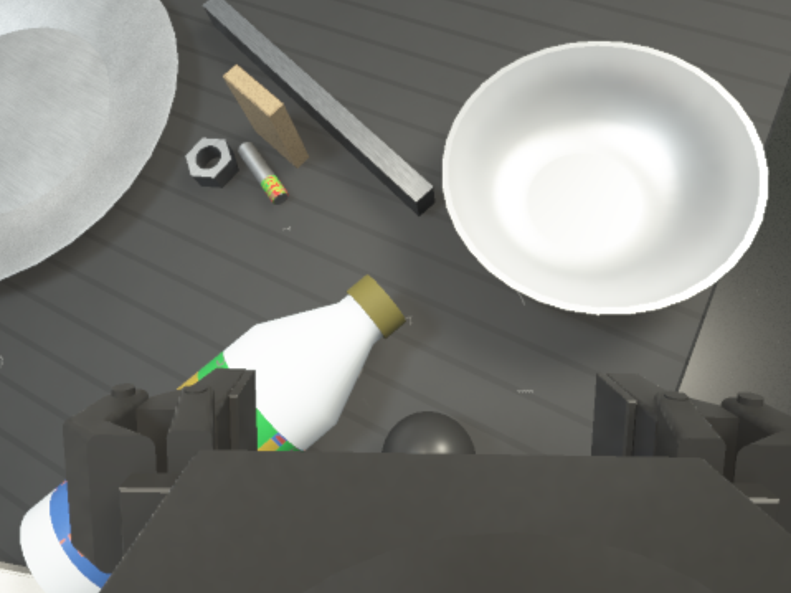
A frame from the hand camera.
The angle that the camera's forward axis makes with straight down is 19 degrees.
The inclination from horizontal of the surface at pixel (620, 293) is 46 degrees.
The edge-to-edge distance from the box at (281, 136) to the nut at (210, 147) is 19 mm.
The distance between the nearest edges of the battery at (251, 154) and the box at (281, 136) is 8 mm.
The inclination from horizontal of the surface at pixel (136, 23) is 15 degrees.
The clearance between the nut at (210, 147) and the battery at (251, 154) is 4 mm.
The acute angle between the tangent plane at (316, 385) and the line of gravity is 44 degrees.
